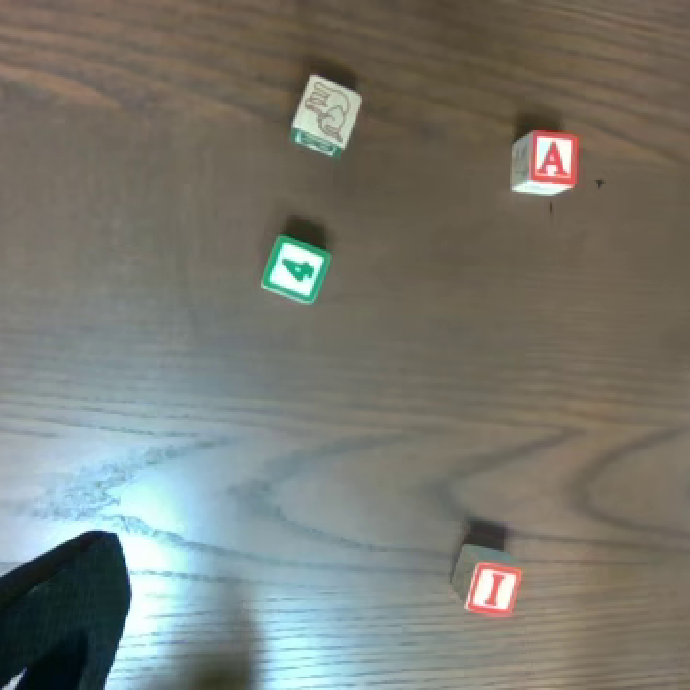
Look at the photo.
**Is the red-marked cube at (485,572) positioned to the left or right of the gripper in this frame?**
Right.

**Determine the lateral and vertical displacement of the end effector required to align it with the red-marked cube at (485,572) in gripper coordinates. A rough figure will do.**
5 centimeters to the right, then 21 centimeters down.

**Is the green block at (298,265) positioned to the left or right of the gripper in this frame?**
Left.

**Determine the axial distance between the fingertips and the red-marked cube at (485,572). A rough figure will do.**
About 20 centimeters.

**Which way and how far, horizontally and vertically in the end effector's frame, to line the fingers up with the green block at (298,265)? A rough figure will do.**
6 centimeters to the left, then 4 centimeters down.

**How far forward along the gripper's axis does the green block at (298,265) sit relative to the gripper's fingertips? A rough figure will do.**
About 25 centimeters.

